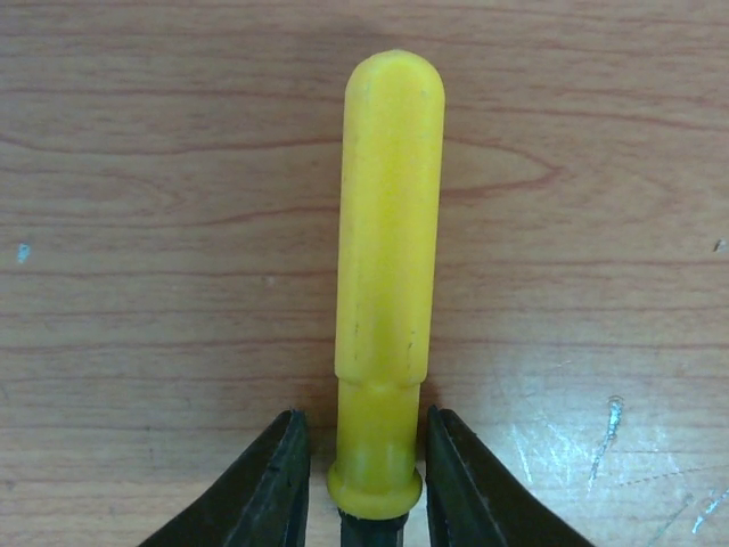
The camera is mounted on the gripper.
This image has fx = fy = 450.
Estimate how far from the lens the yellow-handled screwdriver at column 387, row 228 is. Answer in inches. Roughly 2.9 inches from the viewpoint.
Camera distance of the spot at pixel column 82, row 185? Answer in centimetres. It's about 8.9 centimetres away.
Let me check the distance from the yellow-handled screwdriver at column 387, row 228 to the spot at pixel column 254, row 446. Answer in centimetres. Somewhere around 4.2 centimetres.
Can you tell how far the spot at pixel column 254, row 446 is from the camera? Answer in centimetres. It's about 7.4 centimetres away.
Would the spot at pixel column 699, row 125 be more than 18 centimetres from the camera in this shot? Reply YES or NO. NO
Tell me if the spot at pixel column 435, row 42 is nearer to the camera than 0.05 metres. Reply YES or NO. NO
